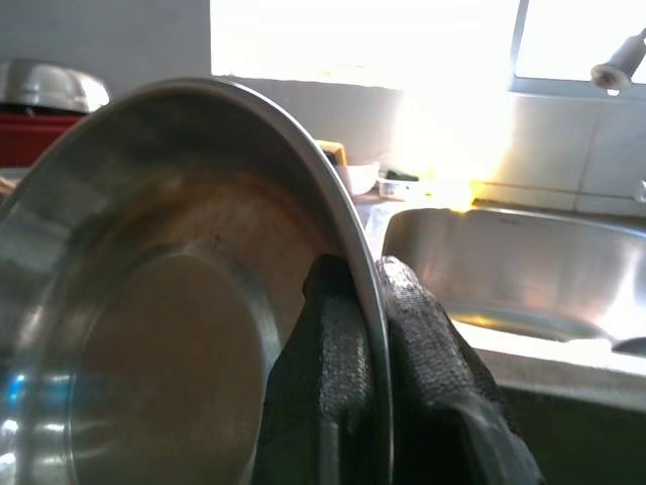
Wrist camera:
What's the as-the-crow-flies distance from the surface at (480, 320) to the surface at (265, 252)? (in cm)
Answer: ~66.0 cm
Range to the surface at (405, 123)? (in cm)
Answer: 75.6 cm, roughly.
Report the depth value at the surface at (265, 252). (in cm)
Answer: Its depth is about 14.0 cm.
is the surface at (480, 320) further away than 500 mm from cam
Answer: yes
